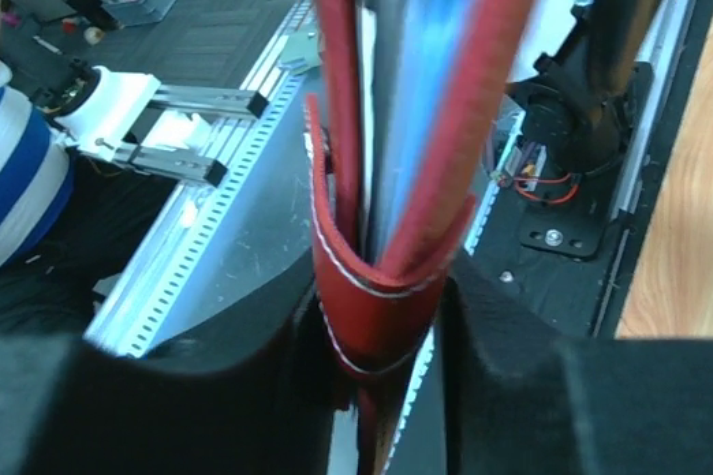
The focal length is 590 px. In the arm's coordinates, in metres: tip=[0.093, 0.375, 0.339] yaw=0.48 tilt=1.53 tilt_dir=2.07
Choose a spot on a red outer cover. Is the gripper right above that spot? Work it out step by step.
Red outer cover: pixel (379, 299)
Where the gripper would land: (609, 467)
Error right in the picture ≈ 0.024 m, ignoring height (the point only appears left of the landing spot because of the viewpoint)
Error up in the picture ≈ -0.043 m, ignoring height (the point only appears above the landing spot because of the viewpoint)
Picture right, in the arm's axes = (cos(yaw), sin(yaw)) = (cos(0.48), sin(0.48)) = (0.887, 0.462)
Picture up, in the arm's axes = (-sin(yaw), cos(yaw)) = (-0.462, 0.887)
Move = error right · picture right + error up · picture up = 0.024 · (0.887, 0.462) + (-0.043) · (-0.462, 0.887) = (0.041, -0.027) m
Target = tip + move = (0.093, 0.375) + (0.041, -0.027) = (0.134, 0.348) m
Length of the move = √(0.041² + (-0.027)²) = 0.049 m
Lined up (within 0.02 m)? 0.049 ≥ 0.02, so no
